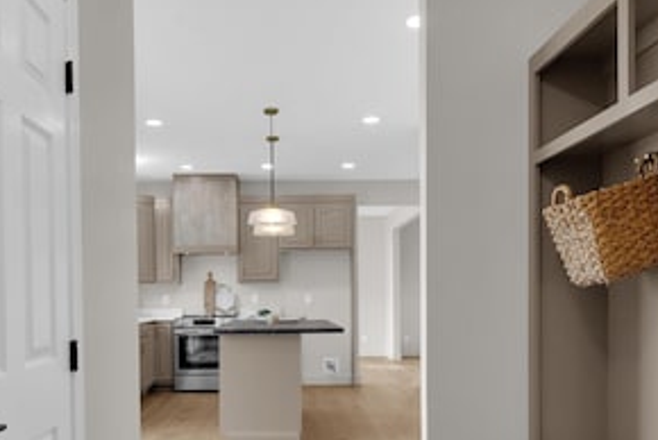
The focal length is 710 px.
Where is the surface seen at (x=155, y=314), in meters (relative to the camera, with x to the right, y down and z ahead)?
(-2.24, 1.22, 8.85)

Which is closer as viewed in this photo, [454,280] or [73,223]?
[73,223]

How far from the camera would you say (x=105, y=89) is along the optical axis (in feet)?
8.32

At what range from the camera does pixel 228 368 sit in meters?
5.45

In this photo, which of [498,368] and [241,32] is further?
[241,32]

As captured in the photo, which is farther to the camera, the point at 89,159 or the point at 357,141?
the point at 357,141

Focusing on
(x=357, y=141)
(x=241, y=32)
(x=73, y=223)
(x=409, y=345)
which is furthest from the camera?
(x=409, y=345)

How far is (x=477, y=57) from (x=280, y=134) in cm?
405

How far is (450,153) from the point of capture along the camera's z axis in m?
2.89

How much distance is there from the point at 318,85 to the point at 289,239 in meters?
3.79

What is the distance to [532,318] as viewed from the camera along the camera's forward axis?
2.68m

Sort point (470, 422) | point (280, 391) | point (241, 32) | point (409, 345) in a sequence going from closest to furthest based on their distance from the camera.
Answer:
1. point (470, 422)
2. point (241, 32)
3. point (280, 391)
4. point (409, 345)

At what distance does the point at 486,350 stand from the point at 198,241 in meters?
6.19

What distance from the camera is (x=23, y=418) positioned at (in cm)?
159

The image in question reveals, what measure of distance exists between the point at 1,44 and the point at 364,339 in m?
9.95

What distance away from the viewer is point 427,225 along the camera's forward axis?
9.29 feet

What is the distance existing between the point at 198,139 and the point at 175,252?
7.13ft

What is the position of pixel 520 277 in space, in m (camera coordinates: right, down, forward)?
(0.75, 0.24, 2.85)

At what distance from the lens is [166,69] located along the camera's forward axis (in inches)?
192

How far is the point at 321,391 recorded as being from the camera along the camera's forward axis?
8360 millimetres

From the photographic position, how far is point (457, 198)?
2.87 metres

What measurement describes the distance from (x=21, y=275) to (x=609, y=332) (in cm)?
209

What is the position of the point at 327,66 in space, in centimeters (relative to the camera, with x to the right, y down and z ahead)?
(-2, -102, 499)
